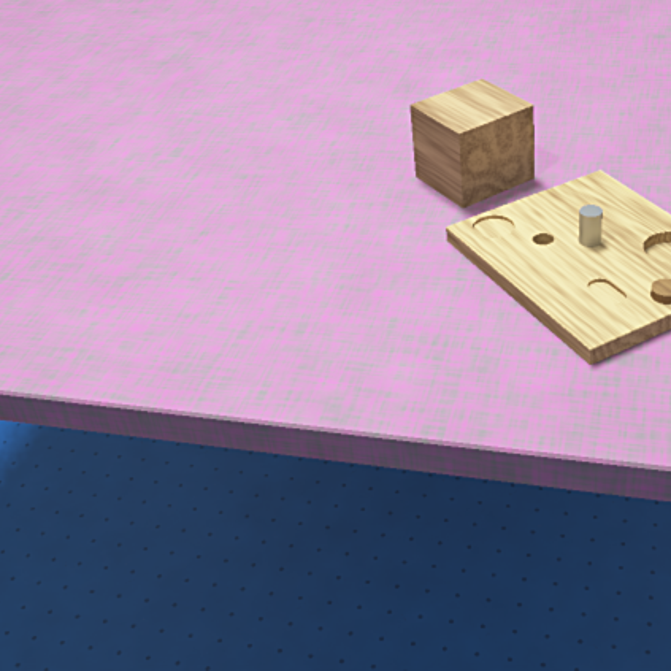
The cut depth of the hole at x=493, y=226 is 0.3 centimeters.
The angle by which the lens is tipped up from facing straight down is 52°.
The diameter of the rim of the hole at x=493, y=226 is 3.4 centimeters.
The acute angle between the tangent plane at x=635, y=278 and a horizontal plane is 0°.
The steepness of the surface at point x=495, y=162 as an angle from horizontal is 90°.
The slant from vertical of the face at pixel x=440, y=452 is 1°.
